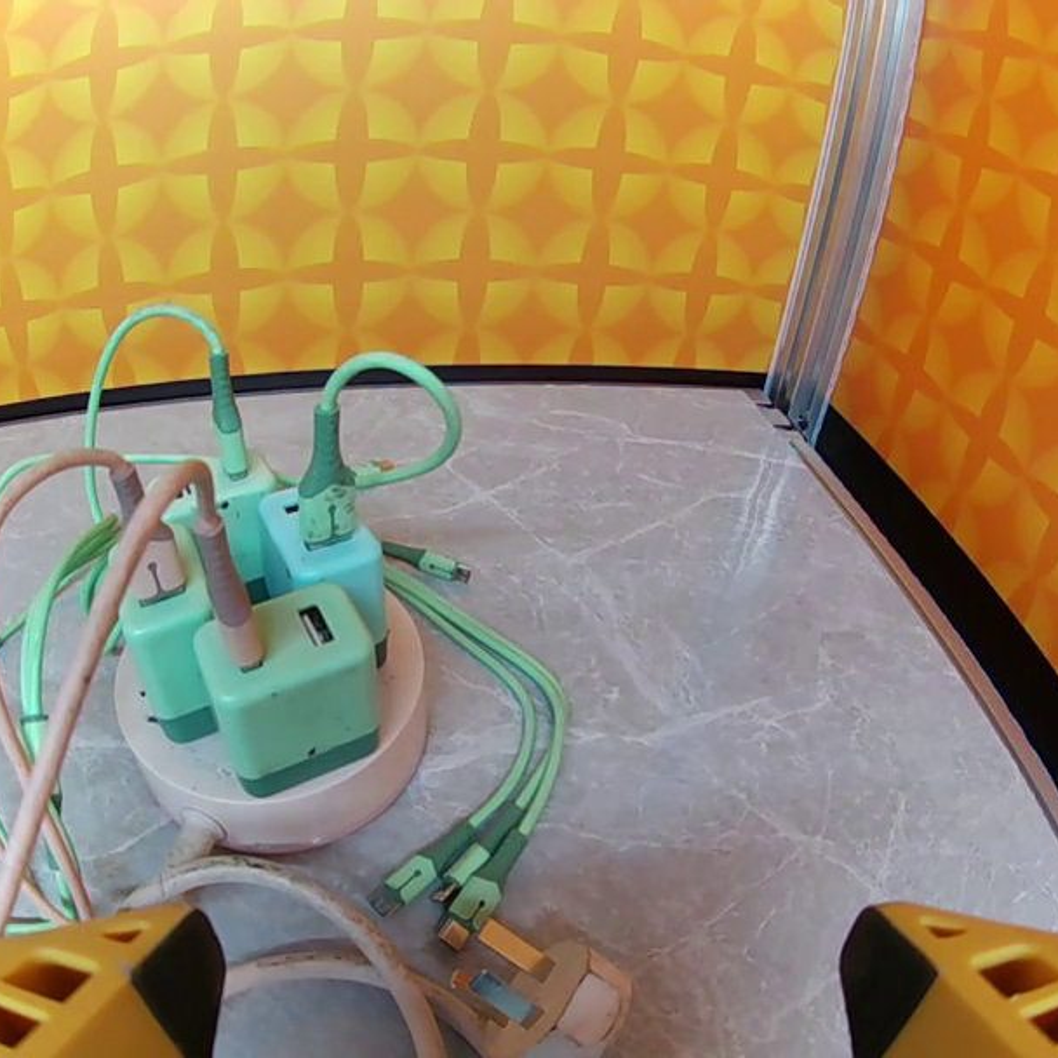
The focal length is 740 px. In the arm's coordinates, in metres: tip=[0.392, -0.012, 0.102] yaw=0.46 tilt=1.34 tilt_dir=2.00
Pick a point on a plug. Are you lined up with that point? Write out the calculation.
Plug: pixel (562, 1004)
Spot straight below the gripper: (504, 1036)
Gap right in the image ≈ 0.012 m
Gap up in the image ≈ 0.006 m
Image right, in the arm's axes = (cos(yaw), sin(yaw)) = (cos(0.46), sin(0.46)) = (0.896, 0.444)
Image up, in the arm's axes = (-sin(yaw), cos(yaw)) = (-0.444, 0.896)
Move = gap right × image right + gap up × image up = 0.012 × (0.896, 0.444) + 0.006 × (-0.444, 0.896) = (0.008, 0.011) m
New position = tip + move = (0.392, -0.012) + (0.008, 0.011) = (0.400, -0.001) m
Distance to move = √(0.008² + 0.011²) = 0.014 m
Lined up (within 0.02 m)? 0.014 < 0.02, so yes
